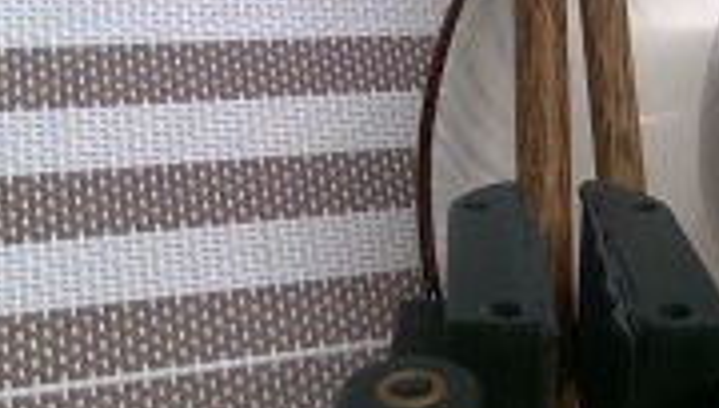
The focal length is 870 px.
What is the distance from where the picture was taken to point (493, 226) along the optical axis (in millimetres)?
98

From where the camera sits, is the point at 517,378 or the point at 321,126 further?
the point at 321,126

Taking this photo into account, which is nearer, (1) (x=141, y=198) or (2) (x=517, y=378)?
(2) (x=517, y=378)

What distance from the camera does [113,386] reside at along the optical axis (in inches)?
5.44

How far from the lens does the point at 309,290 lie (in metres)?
0.147

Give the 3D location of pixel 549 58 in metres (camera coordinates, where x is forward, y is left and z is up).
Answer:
(0.113, -0.025, 0.019)

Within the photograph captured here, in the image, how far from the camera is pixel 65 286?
0.467 ft

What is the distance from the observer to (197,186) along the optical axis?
15.1 cm

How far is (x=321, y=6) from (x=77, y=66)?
0.043 m

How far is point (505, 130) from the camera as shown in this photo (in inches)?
5.69

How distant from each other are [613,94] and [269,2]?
7.6 cm

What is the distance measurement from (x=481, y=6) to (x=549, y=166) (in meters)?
0.035

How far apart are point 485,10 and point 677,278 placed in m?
0.066

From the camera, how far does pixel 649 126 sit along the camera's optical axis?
0.160m

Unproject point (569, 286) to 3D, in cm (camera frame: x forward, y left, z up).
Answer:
(10.3, -2.6, -1.0)

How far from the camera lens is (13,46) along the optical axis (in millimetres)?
155

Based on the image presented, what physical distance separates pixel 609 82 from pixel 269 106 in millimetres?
66

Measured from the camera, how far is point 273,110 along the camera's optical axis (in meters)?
0.157

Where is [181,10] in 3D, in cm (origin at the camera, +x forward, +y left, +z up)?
(16.1, 3.0, 3.4)
